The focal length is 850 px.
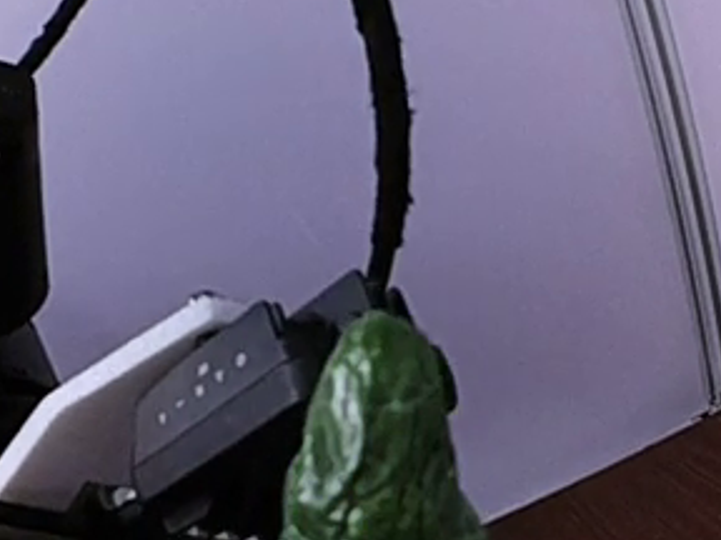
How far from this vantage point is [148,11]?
2.071 feet

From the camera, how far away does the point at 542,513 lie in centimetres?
72.3

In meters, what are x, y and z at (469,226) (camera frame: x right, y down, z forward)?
(0.095, -0.038, 0.736)

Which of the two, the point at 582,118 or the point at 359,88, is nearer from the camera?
the point at 359,88

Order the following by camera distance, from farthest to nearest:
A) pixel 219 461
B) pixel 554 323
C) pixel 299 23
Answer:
pixel 554 323 > pixel 299 23 > pixel 219 461

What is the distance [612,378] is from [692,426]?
93 mm

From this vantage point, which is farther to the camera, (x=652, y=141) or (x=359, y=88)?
(x=652, y=141)

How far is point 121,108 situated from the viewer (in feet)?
2.113

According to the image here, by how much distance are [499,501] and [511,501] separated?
14mm

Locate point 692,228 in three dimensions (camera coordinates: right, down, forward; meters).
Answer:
(0.317, -0.039, 0.771)

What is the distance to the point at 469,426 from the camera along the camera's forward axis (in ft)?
2.565

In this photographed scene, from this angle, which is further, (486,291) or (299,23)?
(486,291)

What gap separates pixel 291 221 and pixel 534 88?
24.1cm

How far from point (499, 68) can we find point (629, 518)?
0.400 metres

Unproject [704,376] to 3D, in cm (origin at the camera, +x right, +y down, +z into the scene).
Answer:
(35.7, 11.2, 83.2)

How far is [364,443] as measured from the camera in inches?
2.84

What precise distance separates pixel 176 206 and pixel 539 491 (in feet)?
1.469

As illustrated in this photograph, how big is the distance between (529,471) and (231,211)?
38.4 centimetres

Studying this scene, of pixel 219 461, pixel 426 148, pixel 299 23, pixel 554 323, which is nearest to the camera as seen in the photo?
pixel 219 461

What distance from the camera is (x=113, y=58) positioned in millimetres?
634

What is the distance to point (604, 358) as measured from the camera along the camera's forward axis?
0.798 metres

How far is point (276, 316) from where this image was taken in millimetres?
132

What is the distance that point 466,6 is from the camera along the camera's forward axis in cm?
69.0
